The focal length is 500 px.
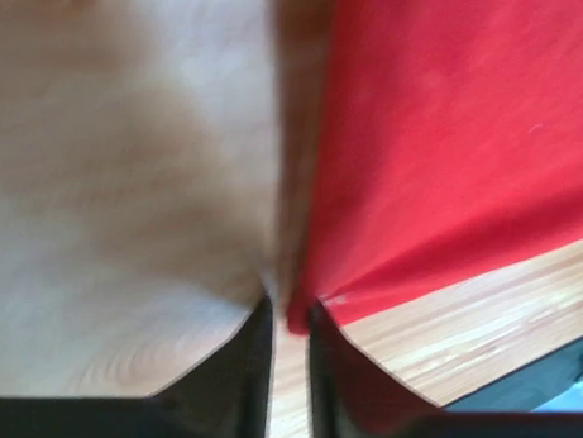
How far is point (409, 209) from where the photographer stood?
153 millimetres

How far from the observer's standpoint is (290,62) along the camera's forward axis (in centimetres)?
10.0

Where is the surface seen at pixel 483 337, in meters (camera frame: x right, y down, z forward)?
(0.105, 0.065, 0.265)

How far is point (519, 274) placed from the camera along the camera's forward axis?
22.9 centimetres

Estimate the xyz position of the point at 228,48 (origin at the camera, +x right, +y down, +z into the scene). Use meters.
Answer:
(-0.012, -0.031, 0.092)

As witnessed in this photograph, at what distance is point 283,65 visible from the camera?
0.099 m

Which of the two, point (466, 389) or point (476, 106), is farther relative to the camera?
point (466, 389)

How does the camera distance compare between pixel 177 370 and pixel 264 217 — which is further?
pixel 177 370

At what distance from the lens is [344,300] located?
0.163 metres

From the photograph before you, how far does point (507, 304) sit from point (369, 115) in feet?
0.564

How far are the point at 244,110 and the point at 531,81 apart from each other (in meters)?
0.091

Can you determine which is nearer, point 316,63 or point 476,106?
point 316,63

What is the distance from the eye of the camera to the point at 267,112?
105 mm

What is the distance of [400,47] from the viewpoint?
0.111m

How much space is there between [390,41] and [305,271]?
68 mm

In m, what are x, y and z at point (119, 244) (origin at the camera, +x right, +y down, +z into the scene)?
(-0.038, 0.006, 0.109)

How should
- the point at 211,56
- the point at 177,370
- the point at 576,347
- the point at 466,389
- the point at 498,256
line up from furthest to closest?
the point at 576,347 > the point at 466,389 > the point at 498,256 > the point at 177,370 > the point at 211,56

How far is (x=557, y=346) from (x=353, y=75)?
13.05 inches

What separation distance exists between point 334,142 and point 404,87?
2.1cm

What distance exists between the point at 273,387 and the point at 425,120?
0.116m

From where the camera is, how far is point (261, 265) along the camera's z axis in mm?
137

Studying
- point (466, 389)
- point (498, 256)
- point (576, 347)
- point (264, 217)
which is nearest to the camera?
point (264, 217)

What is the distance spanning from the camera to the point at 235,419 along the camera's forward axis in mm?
66
